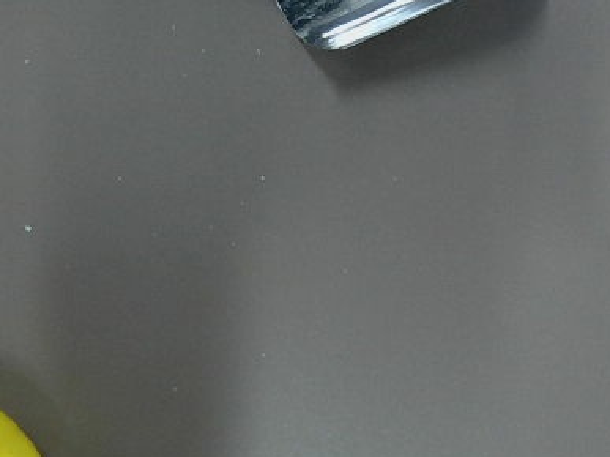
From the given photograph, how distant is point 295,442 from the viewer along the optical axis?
35.4 cm

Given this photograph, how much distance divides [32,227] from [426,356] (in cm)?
20.3

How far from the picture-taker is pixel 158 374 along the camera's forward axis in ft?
1.183

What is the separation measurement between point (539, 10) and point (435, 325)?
16.2 cm

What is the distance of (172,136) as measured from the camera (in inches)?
14.26

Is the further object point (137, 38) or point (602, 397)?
point (137, 38)

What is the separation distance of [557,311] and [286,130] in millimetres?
158

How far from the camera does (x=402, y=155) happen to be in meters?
0.352

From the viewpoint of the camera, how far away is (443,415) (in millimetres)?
348

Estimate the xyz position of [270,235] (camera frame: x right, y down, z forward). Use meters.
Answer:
(-0.017, 0.003, 0.357)

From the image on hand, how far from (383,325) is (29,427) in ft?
0.589

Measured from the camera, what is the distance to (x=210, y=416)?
358mm

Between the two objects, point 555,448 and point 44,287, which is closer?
point 555,448

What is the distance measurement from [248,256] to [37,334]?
0.110 m

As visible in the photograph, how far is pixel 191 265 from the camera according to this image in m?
0.360

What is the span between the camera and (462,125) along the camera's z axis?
13.77 inches

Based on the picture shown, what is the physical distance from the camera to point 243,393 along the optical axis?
0.357 metres

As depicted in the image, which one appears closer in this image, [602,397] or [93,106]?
[602,397]

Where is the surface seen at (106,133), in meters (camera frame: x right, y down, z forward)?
(-0.097, -0.047, 0.365)

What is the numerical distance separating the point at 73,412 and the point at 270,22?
0.213m

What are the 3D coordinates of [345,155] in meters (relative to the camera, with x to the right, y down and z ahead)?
(0.020, -0.036, 0.354)
